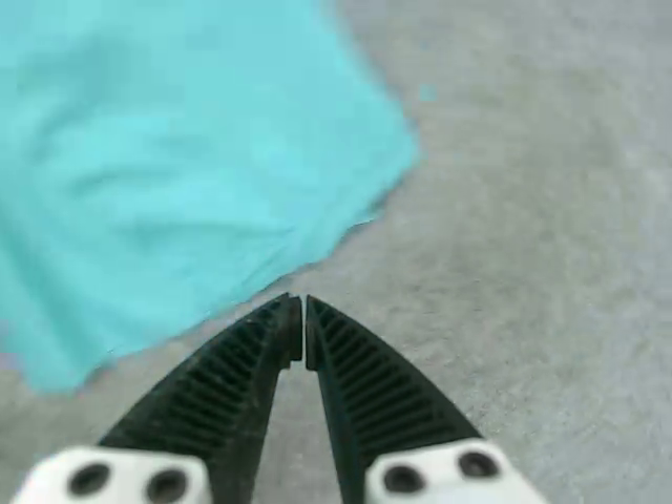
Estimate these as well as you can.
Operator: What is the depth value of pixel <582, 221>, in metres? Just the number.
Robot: 0.284
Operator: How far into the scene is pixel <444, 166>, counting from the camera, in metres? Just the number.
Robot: 0.249
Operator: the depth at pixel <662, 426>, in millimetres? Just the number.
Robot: 356
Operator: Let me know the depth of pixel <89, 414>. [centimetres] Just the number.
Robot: 23.1
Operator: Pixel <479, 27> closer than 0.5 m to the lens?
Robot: Yes
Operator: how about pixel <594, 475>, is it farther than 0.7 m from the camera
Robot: No
